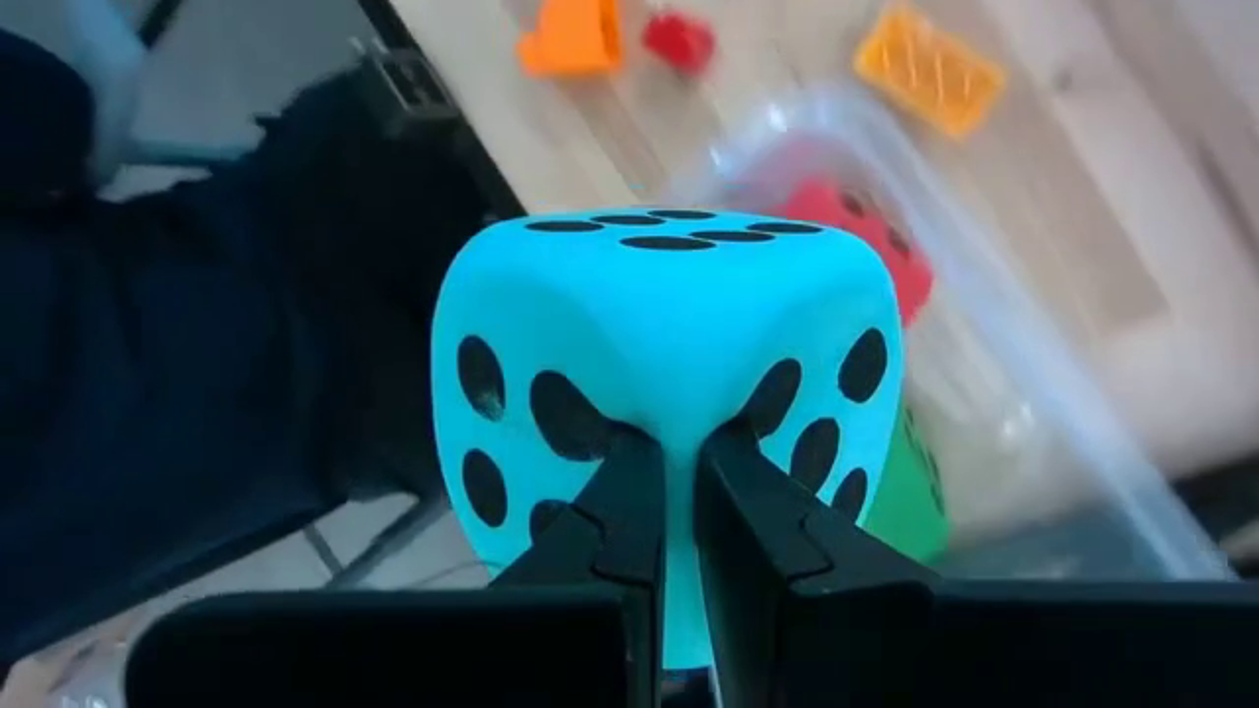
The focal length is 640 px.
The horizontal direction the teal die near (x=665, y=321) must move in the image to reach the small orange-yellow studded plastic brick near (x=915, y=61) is right.
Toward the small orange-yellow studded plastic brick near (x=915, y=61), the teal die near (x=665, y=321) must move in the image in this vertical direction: up.
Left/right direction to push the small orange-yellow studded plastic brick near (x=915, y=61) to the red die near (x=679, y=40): left.
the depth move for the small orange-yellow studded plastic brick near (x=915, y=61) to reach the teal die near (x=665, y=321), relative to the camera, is closer
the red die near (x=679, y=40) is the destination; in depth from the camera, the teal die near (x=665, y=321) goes farther
